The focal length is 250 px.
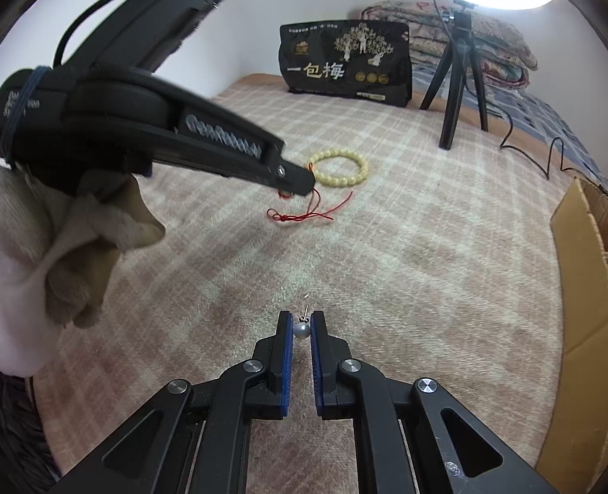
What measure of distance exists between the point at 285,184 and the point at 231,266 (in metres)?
0.069

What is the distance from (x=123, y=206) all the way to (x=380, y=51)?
1.293 feet

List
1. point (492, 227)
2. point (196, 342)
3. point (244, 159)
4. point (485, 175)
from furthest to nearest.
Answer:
point (485, 175) > point (492, 227) > point (196, 342) > point (244, 159)

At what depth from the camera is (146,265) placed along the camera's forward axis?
17.7cm

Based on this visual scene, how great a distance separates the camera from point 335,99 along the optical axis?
353 mm

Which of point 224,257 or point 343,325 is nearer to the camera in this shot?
point 343,325

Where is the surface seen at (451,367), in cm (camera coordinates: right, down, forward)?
(8.2, 6.6, 10.6)

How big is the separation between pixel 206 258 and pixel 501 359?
21.4 centimetres

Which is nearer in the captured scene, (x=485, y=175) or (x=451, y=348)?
(x=451, y=348)

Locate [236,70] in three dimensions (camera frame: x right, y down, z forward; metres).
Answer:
(-0.163, -0.433, 0.473)

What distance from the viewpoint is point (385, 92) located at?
31.7 cm

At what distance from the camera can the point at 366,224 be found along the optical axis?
0.177 meters

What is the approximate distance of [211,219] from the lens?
0.654ft

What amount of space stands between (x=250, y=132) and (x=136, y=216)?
0.197ft

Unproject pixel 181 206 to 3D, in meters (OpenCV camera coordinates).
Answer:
(-0.120, -0.041, 0.217)

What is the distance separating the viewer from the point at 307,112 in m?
0.324

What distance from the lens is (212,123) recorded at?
0.208 ft

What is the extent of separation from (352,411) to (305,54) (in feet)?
1.555

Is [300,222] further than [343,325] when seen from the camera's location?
Yes

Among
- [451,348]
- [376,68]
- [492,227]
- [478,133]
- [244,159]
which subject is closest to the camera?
[244,159]

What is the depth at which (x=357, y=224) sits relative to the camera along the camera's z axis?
17.8 centimetres

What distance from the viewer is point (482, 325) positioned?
4.58 inches

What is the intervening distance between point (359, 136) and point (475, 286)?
209 millimetres
